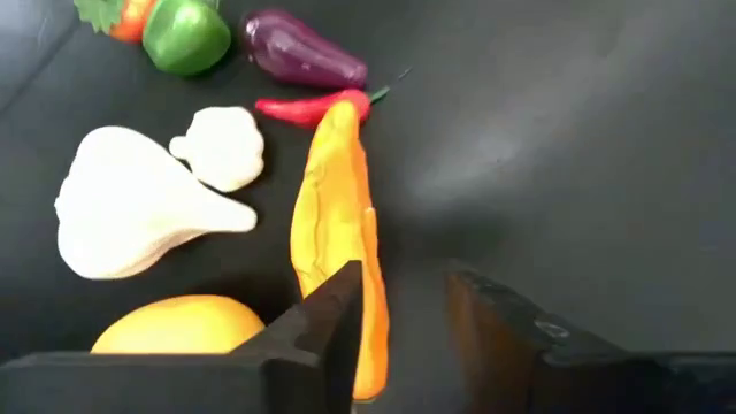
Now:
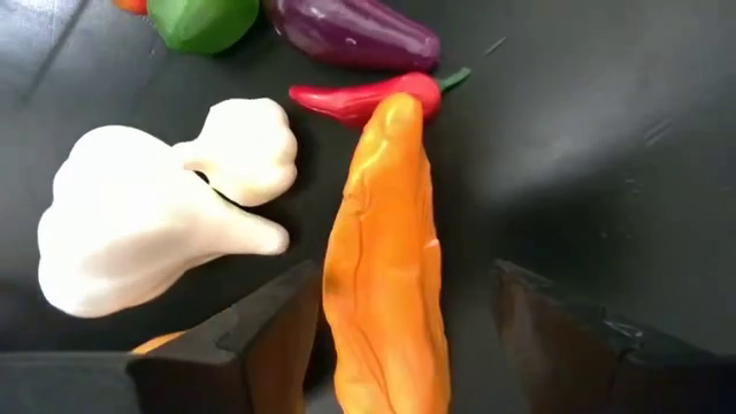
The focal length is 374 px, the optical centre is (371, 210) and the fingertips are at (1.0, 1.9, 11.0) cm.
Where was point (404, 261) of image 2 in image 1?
[350, 218]
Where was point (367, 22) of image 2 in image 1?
[316, 54]
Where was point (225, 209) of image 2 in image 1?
[208, 193]
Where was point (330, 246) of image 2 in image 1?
[296, 209]
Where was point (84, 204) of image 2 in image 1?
[96, 186]
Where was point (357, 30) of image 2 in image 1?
[309, 59]
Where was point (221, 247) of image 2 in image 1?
[203, 226]
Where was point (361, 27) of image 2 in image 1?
[312, 57]
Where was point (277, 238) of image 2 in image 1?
[248, 218]
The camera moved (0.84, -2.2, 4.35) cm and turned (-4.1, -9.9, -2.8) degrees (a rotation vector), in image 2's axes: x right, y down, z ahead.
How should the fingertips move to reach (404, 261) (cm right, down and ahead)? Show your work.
In image 1: (350, 218)
Lens distortion: small
Without the rotation = (350, 218) rotated by (4.1, 9.9, 2.8) degrees = (415, 192)
Disparity in y = 192 - 261 = -69 px
Pixels from centre = 192 - 210 = -18 px
Depth = (focal length · move down - pixels from centre · move ahead) / disparity = (374 · (-2.2) - (-18) · 4.35) / (-69) = (-822.8 - (-78.3)) / (-69) = -744.5 / (-69) = 10.8 cm
Right of the camera = (x - centre x) · depth / focal length = (404 - 371) · 10.8 / 374 = 1.0 cm
Down from the camera = (y - centre y) · depth / focal length = (261 - 210) · 10.8 / 374 = 1.5 cm
From the fingertips = (right, down, depth) - fingertips = (1.0, 1.5, 10.8) - (1.0, 1.9, 11.0) = (0.0, -0.4, -0.2) cm
Between the fingers? yes
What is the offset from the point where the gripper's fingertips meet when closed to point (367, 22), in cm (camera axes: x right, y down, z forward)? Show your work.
In image 1: (316, 54)
Lens distortion: small
Without the rotation = (316, 54) rotated by (4.1, 9.9, 2.8) degrees = (389, 22)
Disparity in x = 389 - 367 = 22 px
Pixels from centre = 389 - 371 = 18 px
Depth = (focal length · move right - pixels from centre · move ahead) / disparity = (374 · 0.84 - 18 · 4.35) / 22 = (314.16 - 78.3) / 22 = 235.86 / 22 = 10.7 cm
Right of the camera = (x - centre x) · depth / focal length = (367 - 371) · 10.7 / 374 = -0.1 cm
Down from the camera = (y - centre y) · depth / focal length = (22 - 210) · 10.7 / 374 = -5.4 cm
From the fingertips = (right, down, depth) - fingertips = (-0.1, -5.4, 10.7) - (1.0, 1.9, 11.0) = (-1.1, -7.3, -0.3) cm
Between the fingers? no
